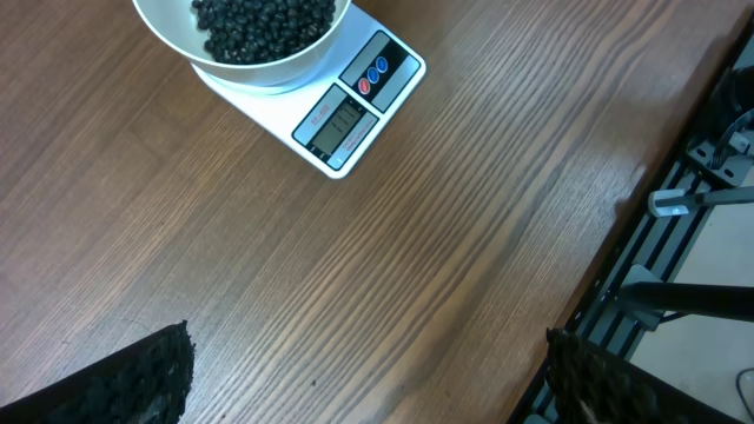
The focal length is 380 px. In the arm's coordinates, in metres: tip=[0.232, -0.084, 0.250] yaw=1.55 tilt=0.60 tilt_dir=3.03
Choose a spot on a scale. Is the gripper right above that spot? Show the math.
Scale: pixel (325, 112)
Where the gripper would land: (358, 289)
Error right in the image ≈ -0.033 m
Error up in the image ≈ 0.163 m
Image right, in the arm's axes = (cos(yaw), sin(yaw)) = (cos(1.55), sin(1.55)) = (0.021, 1.000)
Image up, in the arm's axes = (-sin(yaw), cos(yaw)) = (-1.000, 0.021)
Move = error right × image right + error up × image up = -0.033 × (0.021, 1.000) + 0.163 × (-1.000, 0.021) = (-0.164, -0.030) m
New position = tip + move = (0.232, -0.084) + (-0.164, -0.030) = (0.068, -0.114) m
Distance to move = √((-0.164)² + (-0.030)²) = 0.167 m
Lined up (within 0.02 m)? 0.167 ≥ 0.02, so no
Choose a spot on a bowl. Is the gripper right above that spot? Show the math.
Bowl: pixel (257, 74)
Where the gripper would land: (358, 289)
Error right in the image ≈ -0.080 m
Error up in the image ≈ 0.164 m
Image right, in the arm's axes = (cos(yaw), sin(yaw)) = (cos(1.55), sin(1.55)) = (0.021, 1.000)
Image up, in the arm's axes = (-sin(yaw), cos(yaw)) = (-1.000, 0.021)
Move = error right × image right + error up × image up = -0.080 × (0.021, 1.000) + 0.164 × (-1.000, 0.021) = (-0.166, -0.077) m
New position = tip + move = (0.232, -0.084) + (-0.166, -0.077) = (0.066, -0.161) m
Distance to move = √((-0.166)² + (-0.077)²) = 0.183 m
Lined up (within 0.02 m)? 0.183 ≥ 0.02, so no
